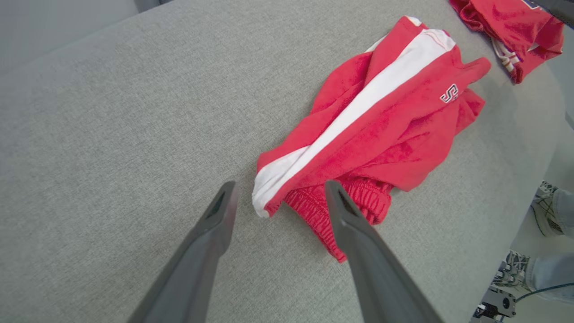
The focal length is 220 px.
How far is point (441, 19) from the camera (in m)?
0.31
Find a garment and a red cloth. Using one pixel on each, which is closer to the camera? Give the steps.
Garment: pixel (394, 125), depth ≈ 17.9 cm
Red cloth: pixel (506, 27), depth ≈ 31.4 cm
Comparison: 17.9 < 31.4
Answer: garment
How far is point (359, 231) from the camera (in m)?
0.07
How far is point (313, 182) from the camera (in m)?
0.16
